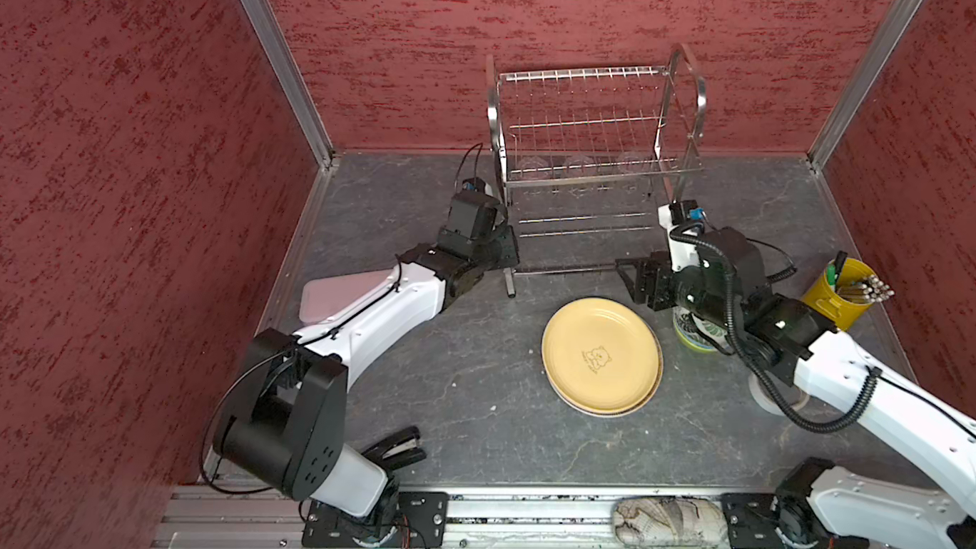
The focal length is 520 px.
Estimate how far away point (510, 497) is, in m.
0.787
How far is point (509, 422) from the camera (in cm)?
84.6
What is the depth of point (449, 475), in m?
0.798
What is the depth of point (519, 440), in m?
0.829
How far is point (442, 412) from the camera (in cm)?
86.0
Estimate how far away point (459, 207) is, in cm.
68.4
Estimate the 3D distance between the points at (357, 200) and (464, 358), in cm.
45.7
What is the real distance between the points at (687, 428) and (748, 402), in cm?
11.4
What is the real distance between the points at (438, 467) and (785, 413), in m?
0.539
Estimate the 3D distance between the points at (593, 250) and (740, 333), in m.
0.508
